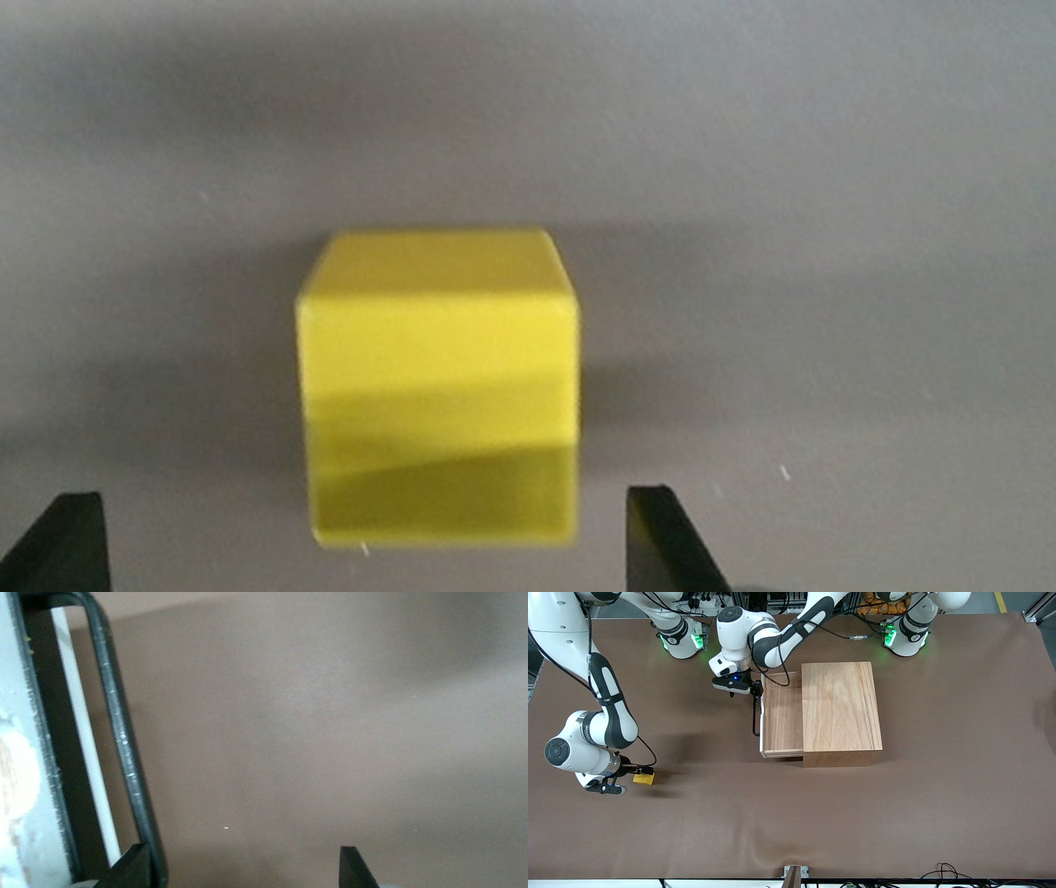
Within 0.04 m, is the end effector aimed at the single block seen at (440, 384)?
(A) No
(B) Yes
B
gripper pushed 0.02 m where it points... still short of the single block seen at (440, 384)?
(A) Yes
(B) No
B
